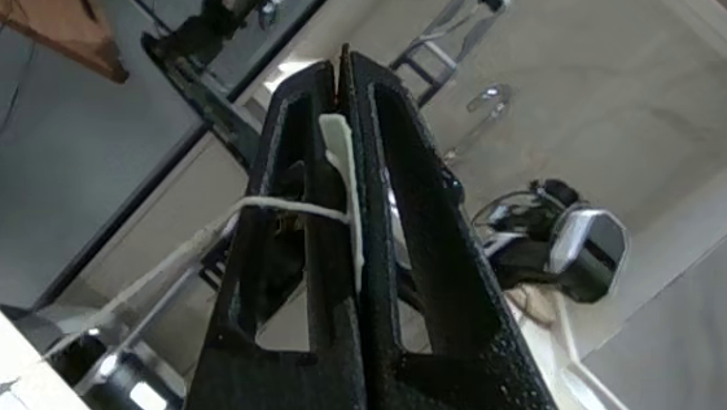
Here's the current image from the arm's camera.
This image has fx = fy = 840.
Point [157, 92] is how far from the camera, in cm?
166.5

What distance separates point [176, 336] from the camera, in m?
1.617

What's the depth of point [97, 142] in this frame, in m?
1.713

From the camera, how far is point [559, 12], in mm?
2042

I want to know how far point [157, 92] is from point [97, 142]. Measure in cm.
17.6

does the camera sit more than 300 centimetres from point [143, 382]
No.

